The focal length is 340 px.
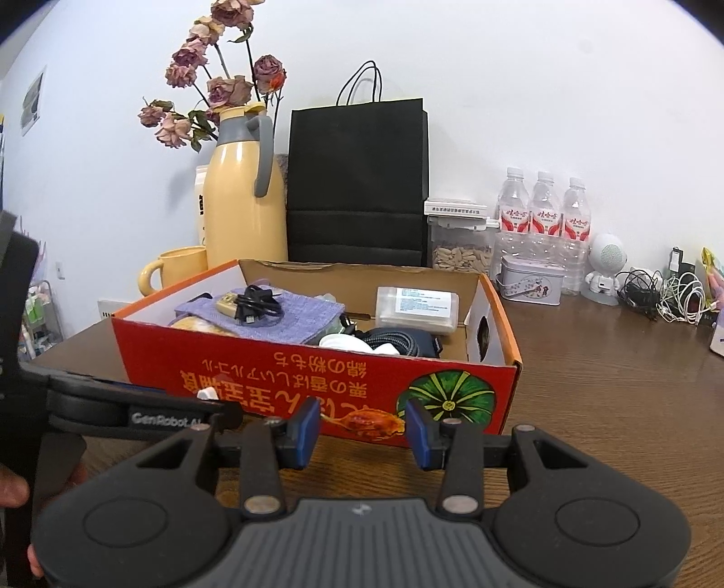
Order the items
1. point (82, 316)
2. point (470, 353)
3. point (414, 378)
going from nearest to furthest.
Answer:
point (414, 378), point (470, 353), point (82, 316)

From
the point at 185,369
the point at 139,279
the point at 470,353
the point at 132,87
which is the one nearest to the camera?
the point at 185,369

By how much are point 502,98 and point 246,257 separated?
1.847 ft

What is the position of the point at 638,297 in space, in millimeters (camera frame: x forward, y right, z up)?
(488, 533, 57)

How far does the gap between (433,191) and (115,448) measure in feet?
2.116

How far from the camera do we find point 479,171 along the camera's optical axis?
576 mm

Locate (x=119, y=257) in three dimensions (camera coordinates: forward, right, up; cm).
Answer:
(92.7, -84.5, 24.0)

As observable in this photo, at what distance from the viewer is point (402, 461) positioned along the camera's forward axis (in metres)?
0.203

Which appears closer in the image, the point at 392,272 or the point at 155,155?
the point at 392,272

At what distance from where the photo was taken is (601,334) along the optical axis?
15.44 inches

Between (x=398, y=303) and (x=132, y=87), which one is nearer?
(x=398, y=303)

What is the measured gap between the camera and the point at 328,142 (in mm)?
537

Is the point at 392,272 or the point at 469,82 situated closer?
the point at 392,272

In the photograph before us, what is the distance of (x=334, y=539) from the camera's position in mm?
47

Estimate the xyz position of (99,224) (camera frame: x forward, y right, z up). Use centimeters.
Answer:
(90.7, -96.2, 37.3)

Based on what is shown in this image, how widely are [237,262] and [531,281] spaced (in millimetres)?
453

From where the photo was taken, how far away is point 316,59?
55.8 cm

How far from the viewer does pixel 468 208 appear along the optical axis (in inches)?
18.48

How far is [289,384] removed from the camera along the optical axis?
212mm

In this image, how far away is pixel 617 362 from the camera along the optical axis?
314mm

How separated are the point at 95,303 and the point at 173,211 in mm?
669

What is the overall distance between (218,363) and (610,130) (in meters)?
0.769

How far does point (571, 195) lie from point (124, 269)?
4.234ft
